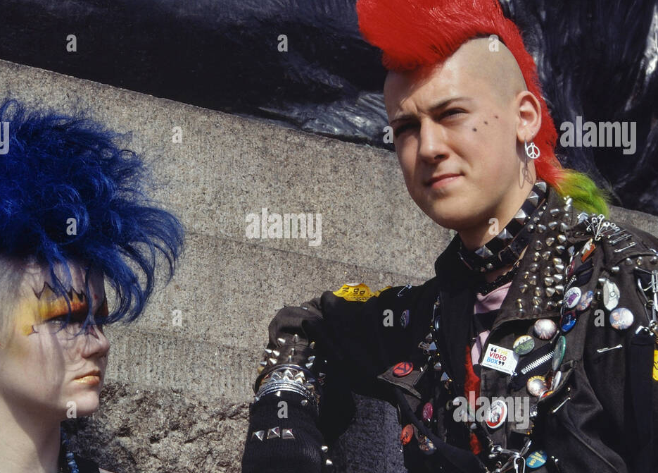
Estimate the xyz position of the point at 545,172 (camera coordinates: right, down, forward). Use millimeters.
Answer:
(753, -222, 4596)

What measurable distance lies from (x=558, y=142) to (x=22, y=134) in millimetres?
3016

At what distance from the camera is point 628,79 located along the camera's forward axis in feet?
21.9

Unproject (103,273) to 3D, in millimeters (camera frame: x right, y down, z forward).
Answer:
(-704, 114, 4078)

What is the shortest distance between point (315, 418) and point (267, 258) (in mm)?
863

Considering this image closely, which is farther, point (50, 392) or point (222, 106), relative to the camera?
point (222, 106)

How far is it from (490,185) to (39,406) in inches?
63.7

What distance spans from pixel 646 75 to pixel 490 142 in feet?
8.64

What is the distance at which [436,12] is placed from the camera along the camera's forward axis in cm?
444

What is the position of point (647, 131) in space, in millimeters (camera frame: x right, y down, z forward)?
(1629, -536, 6782)

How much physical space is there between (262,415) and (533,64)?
5.30 ft

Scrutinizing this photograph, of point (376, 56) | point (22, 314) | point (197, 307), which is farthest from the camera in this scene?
point (376, 56)

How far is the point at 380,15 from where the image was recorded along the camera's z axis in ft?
14.9

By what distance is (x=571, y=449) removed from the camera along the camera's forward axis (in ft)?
12.9

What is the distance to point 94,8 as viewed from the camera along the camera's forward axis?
5.37 metres

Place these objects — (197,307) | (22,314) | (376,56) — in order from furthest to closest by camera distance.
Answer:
(376,56) → (197,307) → (22,314)

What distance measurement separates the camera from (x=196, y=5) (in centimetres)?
553

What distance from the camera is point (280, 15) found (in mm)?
5706

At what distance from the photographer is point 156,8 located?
545 centimetres

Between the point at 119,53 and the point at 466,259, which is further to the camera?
the point at 119,53

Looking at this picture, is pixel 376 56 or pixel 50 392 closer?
pixel 50 392

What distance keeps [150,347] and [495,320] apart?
1.23 meters

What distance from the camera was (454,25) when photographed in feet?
14.4
